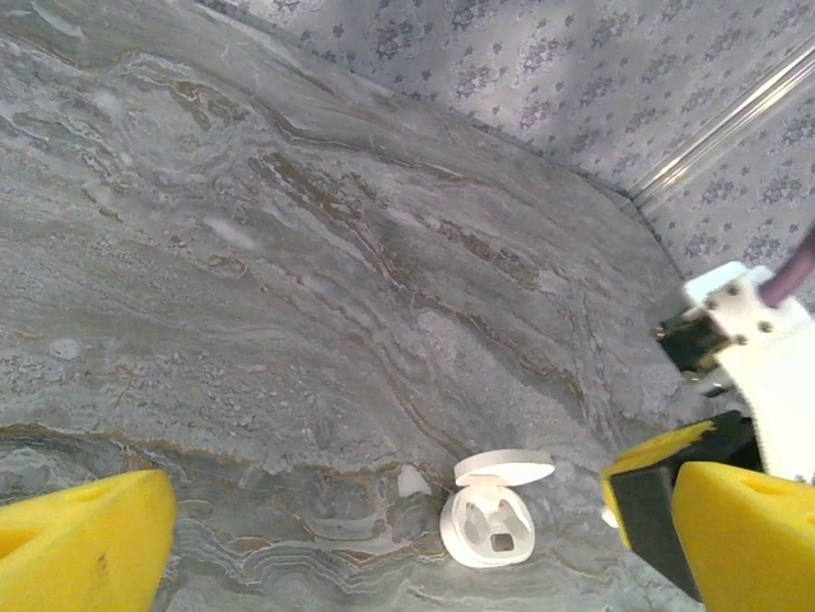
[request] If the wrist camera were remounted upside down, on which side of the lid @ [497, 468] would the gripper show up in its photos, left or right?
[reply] right
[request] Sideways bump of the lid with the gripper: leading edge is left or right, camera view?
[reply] right
